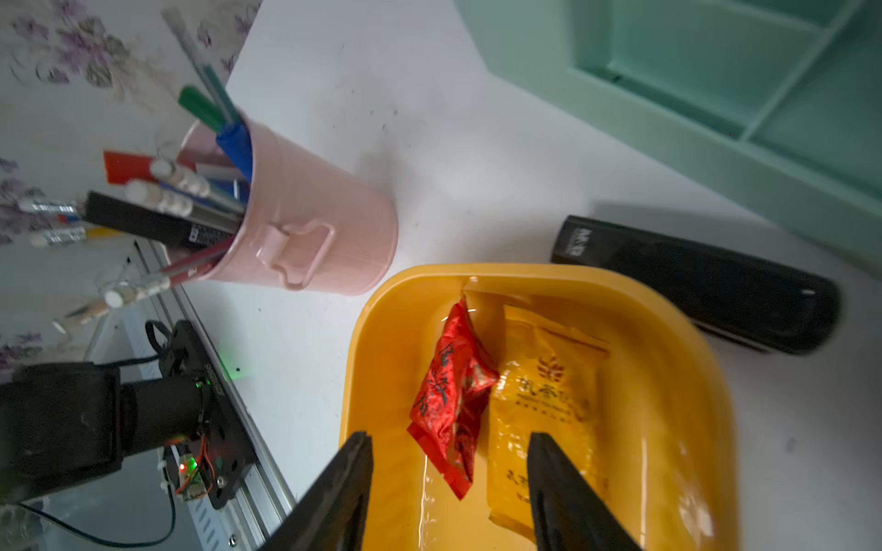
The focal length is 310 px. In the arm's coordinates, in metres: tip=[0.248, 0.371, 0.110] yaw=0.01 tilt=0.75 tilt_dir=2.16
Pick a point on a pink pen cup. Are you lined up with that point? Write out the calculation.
Pink pen cup: pixel (310, 229)
Where the gripper would land if lowered straight down: (503, 401)
Offset right in the picture ~ -0.095 m
Offset up in the picture ~ 0.083 m
Picture right, in the arm's axes = (cos(yaw), sin(yaw)) = (cos(0.01), sin(0.01)) = (1.000, 0.010)
Picture up, in the arm's axes = (-sin(yaw), cos(yaw)) = (-0.010, 1.000)
Move = offset right * picture right + offset up * picture up = -0.095 * (1.000, 0.010) + 0.083 * (-0.010, 1.000) = (-0.096, 0.082) m
Target = tip + move = (0.248, 0.371) + (-0.096, 0.082) = (0.152, 0.453) m
Distance to move = sqrt((-0.096)**2 + 0.082**2) = 0.126 m
Lined up (within 0.02 m)? 0.126 >= 0.02, so no
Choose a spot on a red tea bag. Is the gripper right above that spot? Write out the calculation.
Red tea bag: pixel (453, 387)
Where the gripper would land if lowered straight down: (503, 401)
Offset right in the picture ~ -0.024 m
Offset up in the picture ~ 0.005 m
Picture right, in the arm's axes = (cos(yaw), sin(yaw)) = (cos(0.01), sin(0.01)) = (1.000, 0.010)
Picture up, in the arm's axes = (-sin(yaw), cos(yaw)) = (-0.010, 1.000)
Move = offset right * picture right + offset up * picture up = -0.024 * (1.000, 0.010) + 0.005 * (-0.010, 1.000) = (-0.024, 0.005) m
Target = tip + move = (0.248, 0.371) + (-0.024, 0.005) = (0.224, 0.376) m
Distance to move = sqrt((-0.024)**2 + 0.005**2) = 0.025 m
Lined up (within 0.02 m)? 0.025 >= 0.02, so no
